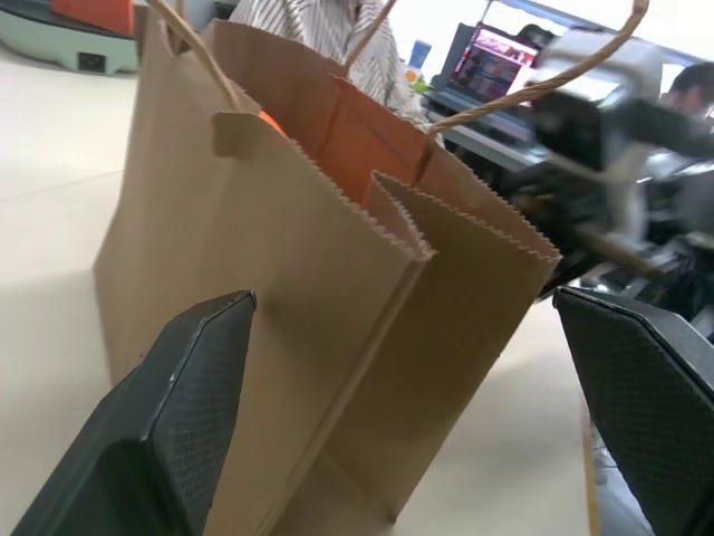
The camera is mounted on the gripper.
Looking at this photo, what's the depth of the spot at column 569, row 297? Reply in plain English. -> It's about 9.3 cm away.
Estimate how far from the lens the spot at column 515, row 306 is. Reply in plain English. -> Around 11.7 cm.
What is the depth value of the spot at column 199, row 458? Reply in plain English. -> I'd estimate 6.5 cm.
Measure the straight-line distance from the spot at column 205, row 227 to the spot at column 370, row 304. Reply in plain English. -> Roughly 7.1 cm.
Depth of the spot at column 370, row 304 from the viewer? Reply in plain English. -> About 8.5 cm.
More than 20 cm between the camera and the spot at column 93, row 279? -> Yes
